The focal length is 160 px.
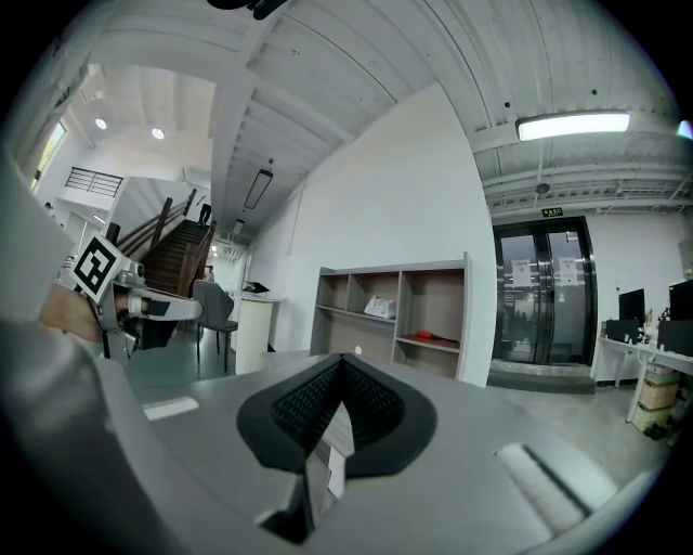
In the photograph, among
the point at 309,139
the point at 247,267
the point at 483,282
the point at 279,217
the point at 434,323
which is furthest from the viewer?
the point at 247,267

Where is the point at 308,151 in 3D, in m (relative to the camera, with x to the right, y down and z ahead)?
(-0.492, -1.583, 1.758)

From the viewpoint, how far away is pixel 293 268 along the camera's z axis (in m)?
1.774

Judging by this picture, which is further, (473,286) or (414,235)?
(414,235)

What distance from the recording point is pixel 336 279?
1168 millimetres

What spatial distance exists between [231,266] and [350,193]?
5.650 metres

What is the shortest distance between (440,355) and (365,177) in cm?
124.8

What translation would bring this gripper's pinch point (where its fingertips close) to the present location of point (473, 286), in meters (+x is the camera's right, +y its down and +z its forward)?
(0.496, -0.011, 0.433)

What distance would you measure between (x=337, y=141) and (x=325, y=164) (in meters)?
0.307

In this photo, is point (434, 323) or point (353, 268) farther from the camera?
point (353, 268)

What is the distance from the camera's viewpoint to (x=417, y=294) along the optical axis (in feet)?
2.328

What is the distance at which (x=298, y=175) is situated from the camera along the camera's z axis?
218.5cm

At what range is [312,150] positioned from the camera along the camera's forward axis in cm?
173.9

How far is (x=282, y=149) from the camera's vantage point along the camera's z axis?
67.46 inches

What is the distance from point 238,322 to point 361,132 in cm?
214.7

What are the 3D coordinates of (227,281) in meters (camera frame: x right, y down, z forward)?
(-4.153, 0.189, 4.995)

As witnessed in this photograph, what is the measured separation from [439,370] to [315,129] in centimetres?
231.4

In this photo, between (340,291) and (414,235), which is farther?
(340,291)

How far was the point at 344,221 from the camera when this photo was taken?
1.230 meters

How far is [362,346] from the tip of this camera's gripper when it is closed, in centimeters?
85.9

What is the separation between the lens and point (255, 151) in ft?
5.639

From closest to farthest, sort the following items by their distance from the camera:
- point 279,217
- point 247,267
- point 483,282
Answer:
1. point 483,282
2. point 279,217
3. point 247,267

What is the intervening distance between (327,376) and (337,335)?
1.023 metres

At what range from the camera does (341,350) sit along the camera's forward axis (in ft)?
3.267

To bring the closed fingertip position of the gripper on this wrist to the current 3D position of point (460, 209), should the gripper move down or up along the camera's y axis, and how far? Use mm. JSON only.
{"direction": "up", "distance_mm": 347}

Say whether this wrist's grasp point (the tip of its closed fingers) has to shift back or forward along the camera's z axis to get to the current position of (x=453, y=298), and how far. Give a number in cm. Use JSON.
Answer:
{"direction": "forward", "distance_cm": 48.3}

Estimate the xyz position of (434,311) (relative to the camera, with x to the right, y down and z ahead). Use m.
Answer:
(0.372, 0.151, 0.637)
